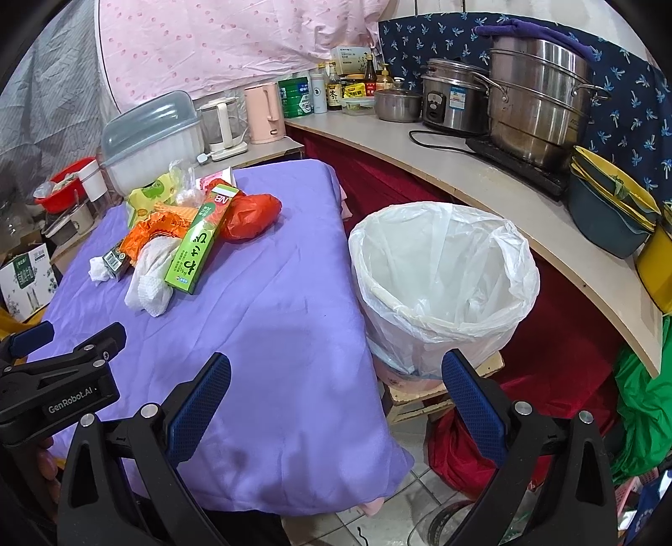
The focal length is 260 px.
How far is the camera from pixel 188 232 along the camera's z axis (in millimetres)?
312

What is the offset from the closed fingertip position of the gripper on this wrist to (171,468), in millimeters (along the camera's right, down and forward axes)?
(-43, 10, -87)

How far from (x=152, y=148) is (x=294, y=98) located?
59.9 cm

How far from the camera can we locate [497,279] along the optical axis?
343 millimetres

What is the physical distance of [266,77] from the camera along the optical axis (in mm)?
849

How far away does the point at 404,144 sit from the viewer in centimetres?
59.2

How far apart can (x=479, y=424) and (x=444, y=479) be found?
927 millimetres

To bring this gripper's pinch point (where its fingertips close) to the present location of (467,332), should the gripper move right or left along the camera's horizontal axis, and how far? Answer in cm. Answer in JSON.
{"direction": "right", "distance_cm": 12.4}

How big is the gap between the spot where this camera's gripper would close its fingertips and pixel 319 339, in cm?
14.5

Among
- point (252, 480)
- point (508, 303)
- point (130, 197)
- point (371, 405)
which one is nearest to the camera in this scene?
point (252, 480)

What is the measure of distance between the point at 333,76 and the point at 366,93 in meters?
0.175

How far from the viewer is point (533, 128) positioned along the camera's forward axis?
1.193 feet

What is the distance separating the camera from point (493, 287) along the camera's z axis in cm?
35.6

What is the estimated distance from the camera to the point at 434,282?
0.488 meters

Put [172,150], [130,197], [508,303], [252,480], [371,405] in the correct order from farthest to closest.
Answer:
[172,150]
[130,197]
[508,303]
[371,405]
[252,480]

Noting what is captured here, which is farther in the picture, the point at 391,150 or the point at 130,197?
the point at 391,150

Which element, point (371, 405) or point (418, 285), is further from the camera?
point (418, 285)

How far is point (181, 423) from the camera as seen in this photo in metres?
0.063

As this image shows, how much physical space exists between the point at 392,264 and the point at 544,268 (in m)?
0.267

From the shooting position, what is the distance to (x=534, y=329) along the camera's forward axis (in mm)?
430

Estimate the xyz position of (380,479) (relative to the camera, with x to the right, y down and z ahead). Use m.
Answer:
(0.038, 0.174, 0.181)

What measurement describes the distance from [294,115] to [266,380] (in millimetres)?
1073

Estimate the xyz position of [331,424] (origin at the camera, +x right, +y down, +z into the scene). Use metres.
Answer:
(-0.006, 0.127, 0.208)

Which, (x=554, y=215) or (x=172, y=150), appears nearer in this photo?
(x=554, y=215)

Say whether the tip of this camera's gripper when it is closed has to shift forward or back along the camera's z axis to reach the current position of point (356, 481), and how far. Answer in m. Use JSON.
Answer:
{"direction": "forward", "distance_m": 0.044}

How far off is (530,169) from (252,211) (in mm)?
565

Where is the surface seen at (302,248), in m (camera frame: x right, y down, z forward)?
(-0.052, -0.048, 0.372)
